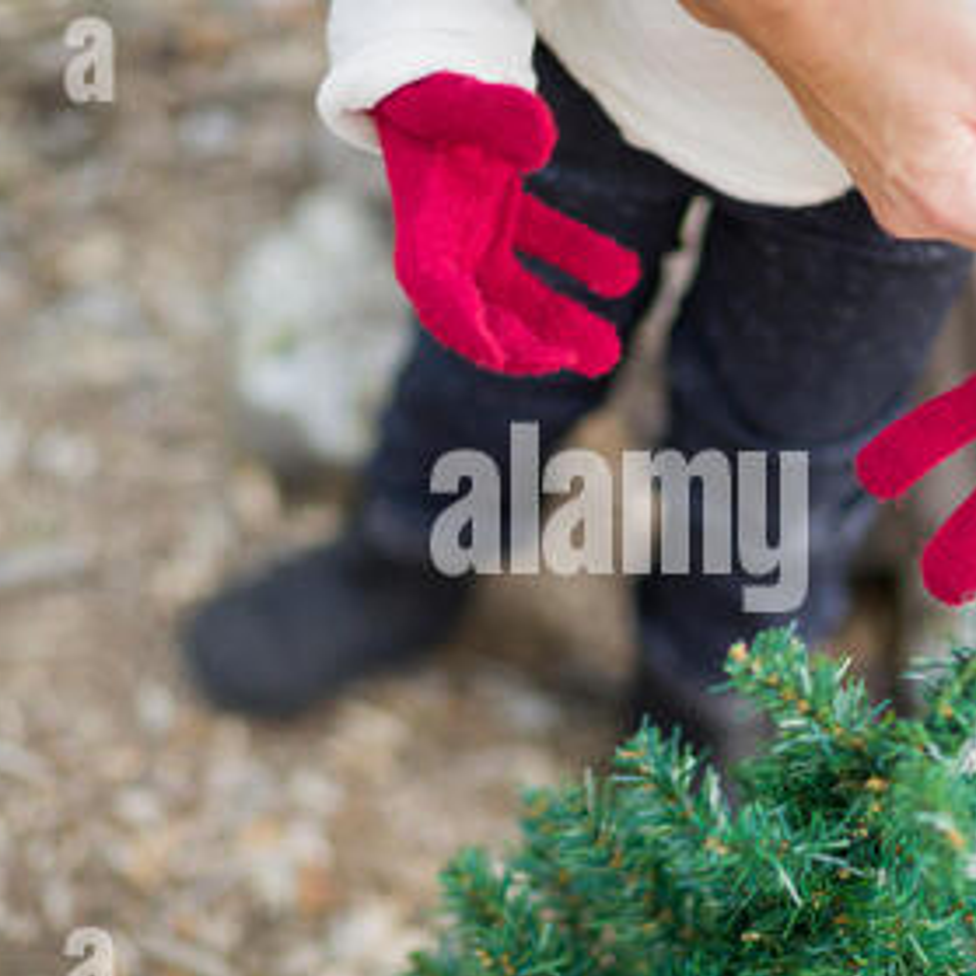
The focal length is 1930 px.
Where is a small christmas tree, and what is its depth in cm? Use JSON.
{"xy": [781, 862], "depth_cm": 53.6}
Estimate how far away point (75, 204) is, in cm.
113.2
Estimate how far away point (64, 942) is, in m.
0.847
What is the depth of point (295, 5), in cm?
123.6
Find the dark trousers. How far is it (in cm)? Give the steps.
Position in the image: (732, 369)
Opposite edges: (369, 467), (956, 292)
Size in the image = sqrt((956 - 369)^2 + (467 - 292)^2) = 613 px
Real size ≈ 23.4 cm
Distance = focal length * real size / size in the image = 1930 * 23.4 / 613 = 73.7 cm
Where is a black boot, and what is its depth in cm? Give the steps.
Position in the image: (320, 627)
Opposite edges: (190, 669), (470, 582)
Size in the image = sqrt((470 - 190)^2 + (669 - 582)^2) = 293 px
Real size ≈ 14.7 cm
Distance = focal length * real size / size in the image = 1930 * 14.7 / 293 = 96.8 cm
